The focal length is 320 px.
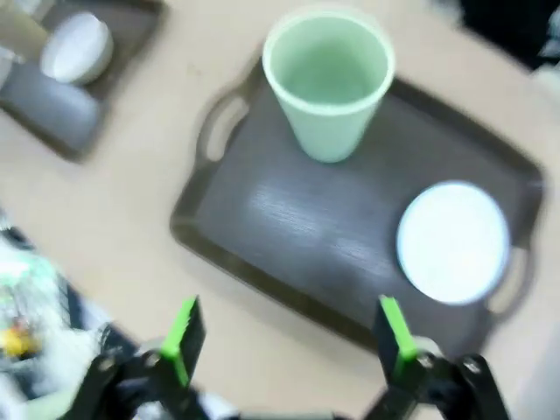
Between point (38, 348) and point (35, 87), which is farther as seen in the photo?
point (38, 348)

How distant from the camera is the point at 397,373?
9.6 cm

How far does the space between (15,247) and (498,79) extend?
983 mm

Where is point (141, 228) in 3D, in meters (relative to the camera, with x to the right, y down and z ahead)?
(-0.184, 0.015, 0.381)

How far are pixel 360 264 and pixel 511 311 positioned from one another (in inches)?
7.62

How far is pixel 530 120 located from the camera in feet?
1.068

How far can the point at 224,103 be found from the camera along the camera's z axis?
0.376 m

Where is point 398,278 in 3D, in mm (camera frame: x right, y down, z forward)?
(125, 67, 329)

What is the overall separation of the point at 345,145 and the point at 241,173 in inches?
5.16

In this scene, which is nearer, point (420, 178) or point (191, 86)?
point (420, 178)

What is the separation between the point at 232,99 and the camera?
0.375 m

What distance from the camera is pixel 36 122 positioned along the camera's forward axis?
419 millimetres

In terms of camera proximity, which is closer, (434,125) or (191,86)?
(434,125)

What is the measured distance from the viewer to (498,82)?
13.20 inches

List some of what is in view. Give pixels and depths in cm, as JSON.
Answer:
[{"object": "green tumbler", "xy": [329, 79], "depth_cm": 28.2}]

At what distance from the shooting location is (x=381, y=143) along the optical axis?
1.129 ft

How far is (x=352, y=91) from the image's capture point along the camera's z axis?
289 millimetres

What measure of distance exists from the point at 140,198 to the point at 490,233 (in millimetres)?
409
